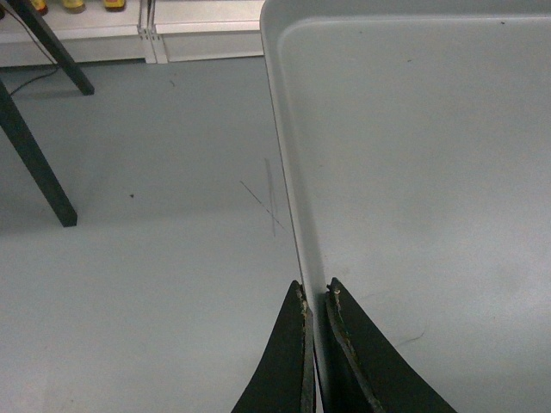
[request] Quick one: depth of the spot at pixel (31, 25) (cm)? Just the number.
[reply] 95.7
[request] From the camera, how far is the spot at pixel (180, 39) (cm)? Just the number.
[reply] 130.6
[request] How distant is the spot at pixel (180, 39) from the spot at pixel (323, 230) (cm)? Just the number.
[reply] 141.3
[request] Find the distance between the spot at pixel (392, 159) and the spot at pixel (426, 289). [cm] Just the number.
[reply] 5.1
[request] Need depth of the spot at pixel (426, 289) from the camera. [cm] Just the number.
[reply] 10.8
[request] Tell me the distance from the camera to the spot at pixel (463, 120). [cm] Just the number.
[reply] 14.3
[request] How much distance lies between the spot at pixel (463, 120) and the spot at pixel (403, 241), point to point (cm)? Just the number.
[reply] 6.6
[request] From this vantage point, how far off is the spot at pixel (392, 159) (cm)? Just the number.
[reply] 13.2
